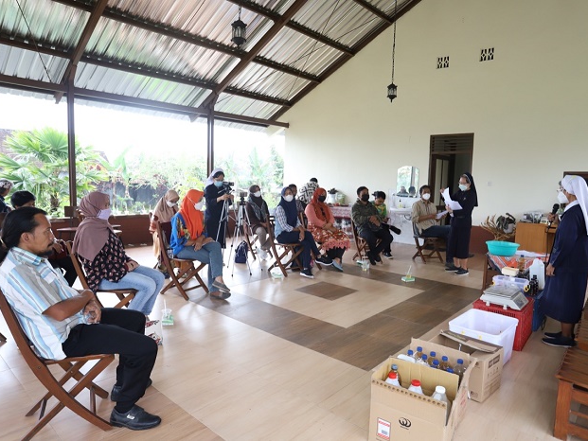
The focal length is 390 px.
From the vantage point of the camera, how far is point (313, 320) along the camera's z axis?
3731 mm

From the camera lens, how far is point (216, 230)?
17.9 feet

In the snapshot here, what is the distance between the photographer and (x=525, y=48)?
6978mm

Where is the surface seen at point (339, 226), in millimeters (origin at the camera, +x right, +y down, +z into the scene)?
(1024, 139, 8843)

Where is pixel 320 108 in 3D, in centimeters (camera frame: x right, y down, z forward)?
(65, -278, 970)

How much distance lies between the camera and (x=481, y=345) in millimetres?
2672

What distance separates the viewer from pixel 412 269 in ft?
20.1

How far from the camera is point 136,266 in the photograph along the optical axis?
3205 millimetres

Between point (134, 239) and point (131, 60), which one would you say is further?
point (134, 239)

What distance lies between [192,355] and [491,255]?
3.64m

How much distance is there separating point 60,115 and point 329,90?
19.1 feet

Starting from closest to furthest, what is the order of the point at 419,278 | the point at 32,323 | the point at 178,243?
the point at 32,323, the point at 178,243, the point at 419,278

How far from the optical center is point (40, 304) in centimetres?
180

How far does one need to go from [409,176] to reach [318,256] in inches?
145

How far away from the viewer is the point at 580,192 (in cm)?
294

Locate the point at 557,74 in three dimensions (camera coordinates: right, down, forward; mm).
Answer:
(4489, -2496, 6733)

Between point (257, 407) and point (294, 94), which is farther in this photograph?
point (294, 94)

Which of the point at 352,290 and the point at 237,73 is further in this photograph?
the point at 237,73

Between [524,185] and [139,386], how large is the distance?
7288mm

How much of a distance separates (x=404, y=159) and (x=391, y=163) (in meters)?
0.31

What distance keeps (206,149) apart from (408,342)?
6518 millimetres

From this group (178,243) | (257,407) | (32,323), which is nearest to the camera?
(32,323)

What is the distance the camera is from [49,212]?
22.1 feet
